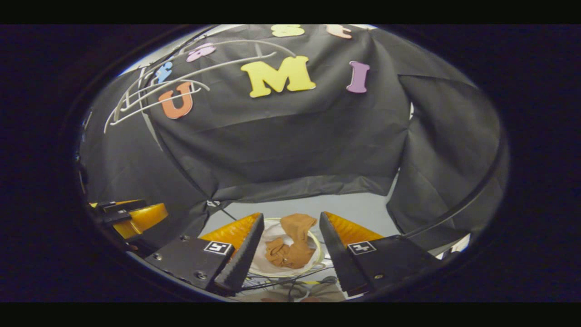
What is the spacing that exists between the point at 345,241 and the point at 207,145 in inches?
37.99

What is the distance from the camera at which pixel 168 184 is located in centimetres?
85.9

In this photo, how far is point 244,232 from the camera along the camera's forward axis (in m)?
0.119

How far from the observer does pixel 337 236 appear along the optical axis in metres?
0.104

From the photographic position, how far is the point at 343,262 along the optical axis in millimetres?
75

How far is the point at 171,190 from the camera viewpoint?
2.965 ft

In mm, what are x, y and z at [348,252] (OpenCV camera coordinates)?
(40, 55, 80)

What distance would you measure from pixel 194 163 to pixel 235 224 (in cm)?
96.8

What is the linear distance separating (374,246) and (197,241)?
0.120 meters

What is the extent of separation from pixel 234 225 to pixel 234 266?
0.206 ft

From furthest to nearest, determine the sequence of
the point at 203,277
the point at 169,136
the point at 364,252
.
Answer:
the point at 169,136 > the point at 364,252 > the point at 203,277

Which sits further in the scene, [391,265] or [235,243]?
[235,243]

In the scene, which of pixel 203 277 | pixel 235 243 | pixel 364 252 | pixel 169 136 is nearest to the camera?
pixel 203 277

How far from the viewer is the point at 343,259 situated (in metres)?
0.077

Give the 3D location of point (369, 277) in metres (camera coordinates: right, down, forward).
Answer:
(0.041, 0.056, 0.049)

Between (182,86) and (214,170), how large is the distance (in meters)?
0.708

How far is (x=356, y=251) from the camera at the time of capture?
7.4cm

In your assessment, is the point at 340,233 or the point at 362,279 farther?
the point at 340,233

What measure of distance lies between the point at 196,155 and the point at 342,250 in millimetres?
1028

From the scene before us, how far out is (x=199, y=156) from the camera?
0.874 meters

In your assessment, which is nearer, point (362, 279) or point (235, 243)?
point (362, 279)

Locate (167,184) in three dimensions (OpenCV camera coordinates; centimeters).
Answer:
(-89.7, 5.9, 85.6)

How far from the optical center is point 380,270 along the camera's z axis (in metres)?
0.052
